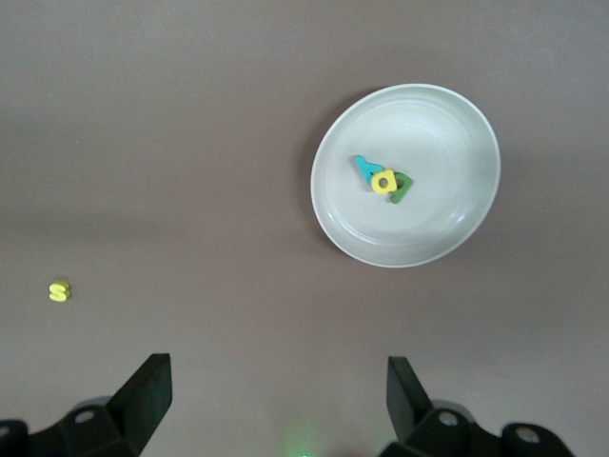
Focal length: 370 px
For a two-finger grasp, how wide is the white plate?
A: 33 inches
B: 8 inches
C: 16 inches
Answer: B
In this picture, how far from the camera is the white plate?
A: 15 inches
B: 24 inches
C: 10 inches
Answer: A
